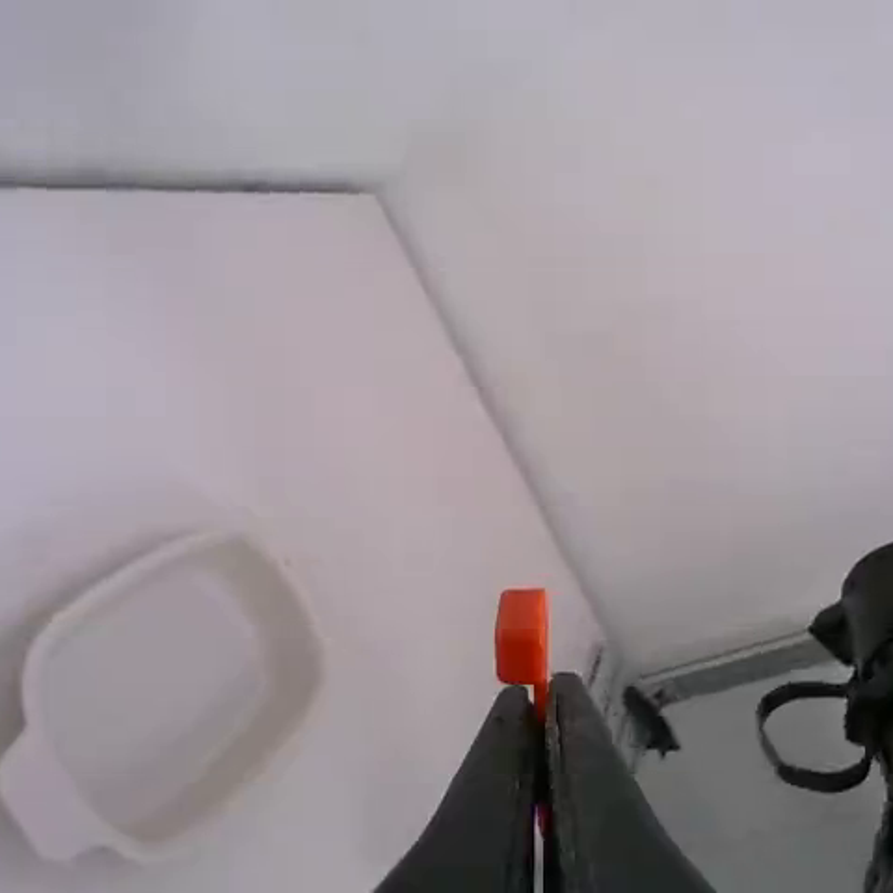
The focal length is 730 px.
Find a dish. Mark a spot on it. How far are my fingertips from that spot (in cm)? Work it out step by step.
Where the fingertips would meet: at (542, 717), depth: about 9.5 cm
Dish: at (160, 678), depth: about 43.3 cm
Forward = object depth - fingertip depth = 43.3 - 9.5 = 33.8 cm
Right of the fingertips: about -22.7 cm
Down from the fingertips: about 10.0 cm
Distance = sqrt(forward^2 + right^2 + down^2) = sqrt(33.8^2 + (-22.7)^2 + 10.0^2) = 41.9 cm
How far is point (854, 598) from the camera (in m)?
0.281
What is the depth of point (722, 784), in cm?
110.4
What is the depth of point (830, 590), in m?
0.950
